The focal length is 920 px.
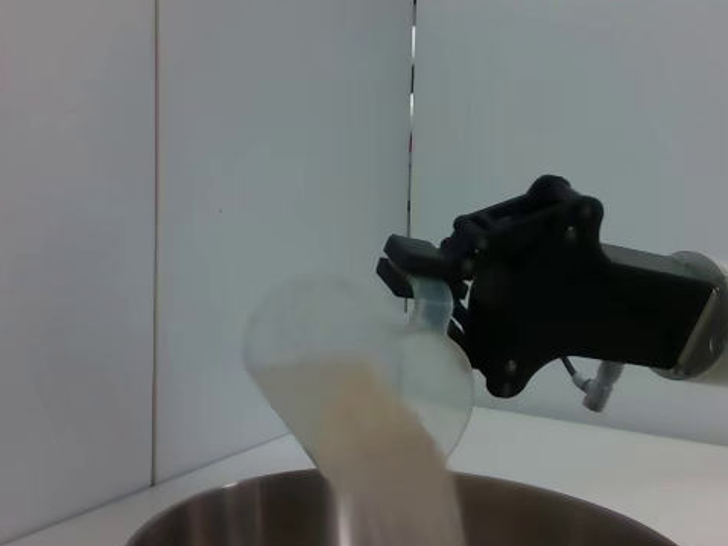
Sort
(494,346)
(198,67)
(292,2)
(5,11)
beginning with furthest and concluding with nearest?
(292,2) → (198,67) → (5,11) → (494,346)

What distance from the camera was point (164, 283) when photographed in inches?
27.05

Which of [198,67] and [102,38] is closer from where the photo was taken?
[102,38]

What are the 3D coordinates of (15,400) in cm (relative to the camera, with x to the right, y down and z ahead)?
(-21.9, 8.0, 57.6)

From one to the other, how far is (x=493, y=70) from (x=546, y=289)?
1.926 feet

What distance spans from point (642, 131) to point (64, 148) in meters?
0.542

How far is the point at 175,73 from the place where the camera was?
26.84 inches

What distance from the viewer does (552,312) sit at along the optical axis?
0.421 meters

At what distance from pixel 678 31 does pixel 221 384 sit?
51.9cm

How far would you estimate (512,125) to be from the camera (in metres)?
0.952

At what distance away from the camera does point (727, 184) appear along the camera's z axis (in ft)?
2.790

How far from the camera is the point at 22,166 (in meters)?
0.566

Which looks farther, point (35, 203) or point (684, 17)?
point (684, 17)

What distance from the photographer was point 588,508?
42.8 cm

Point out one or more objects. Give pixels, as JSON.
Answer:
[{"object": "rice", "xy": [403, 495]}, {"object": "cup", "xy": [350, 364]}]

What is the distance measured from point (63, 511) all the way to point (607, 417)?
529 mm

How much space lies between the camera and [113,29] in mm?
626

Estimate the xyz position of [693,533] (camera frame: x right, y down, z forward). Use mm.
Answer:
(219, 173, 641)
